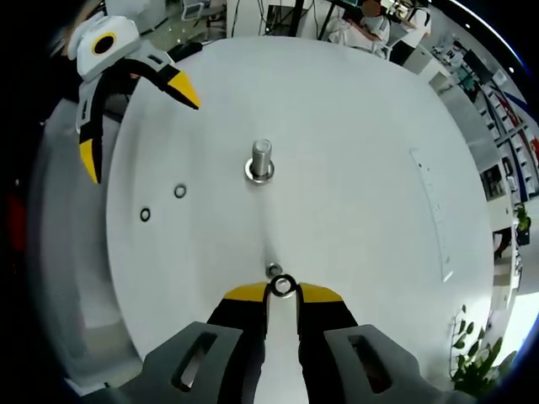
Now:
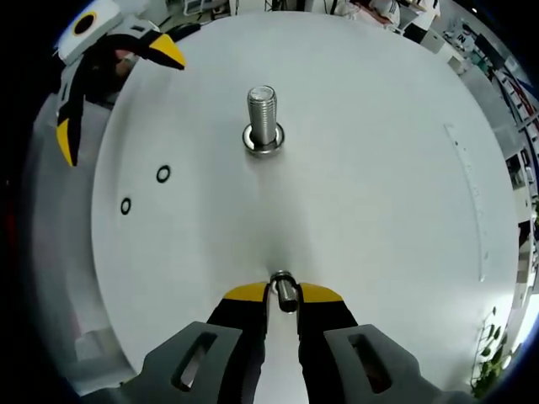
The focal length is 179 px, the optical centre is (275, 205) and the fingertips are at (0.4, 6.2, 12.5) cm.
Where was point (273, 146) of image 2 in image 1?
[266, 177]
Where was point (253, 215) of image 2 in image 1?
[252, 228]
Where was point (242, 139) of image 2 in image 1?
[243, 169]
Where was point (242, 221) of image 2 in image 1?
[244, 232]
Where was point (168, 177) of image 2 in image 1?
[184, 194]
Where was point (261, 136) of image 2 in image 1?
[258, 170]
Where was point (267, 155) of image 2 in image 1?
[261, 183]
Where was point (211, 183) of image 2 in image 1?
[220, 202]
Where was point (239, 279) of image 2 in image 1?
[239, 281]
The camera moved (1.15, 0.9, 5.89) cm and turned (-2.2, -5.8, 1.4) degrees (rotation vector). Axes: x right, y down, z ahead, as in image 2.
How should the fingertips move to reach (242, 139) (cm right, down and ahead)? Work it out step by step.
In image 1: (243, 169)
Lens distortion: too large to triangulate
Estimated depth ≈ 16.0 cm
Right of the camera ≈ -3.2 cm
Down from the camera ≈ -6.3 cm
From the fingertips = (right, down, depth) − fingertips = (-3.2, -6.3, 16.0) − (0.4, 6.2, 12.5) = (-3.6, -12.5, 3.5) cm
Is that point where the fingertips would close? no
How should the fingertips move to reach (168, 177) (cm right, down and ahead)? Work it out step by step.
In image 1: (184, 194)
Lens distortion: too large to triangulate
Estimated depth ≈ 15.2 cm
Right of the camera ≈ -10.6 cm
Down from the camera ≈ -2.8 cm
From the fingertips = (right, down, depth) − fingertips = (-10.6, -2.8, 15.2) − (0.4, 6.2, 12.5) = (-11.0, -9.0, 2.7) cm
Is that point where the fingertips would close? no
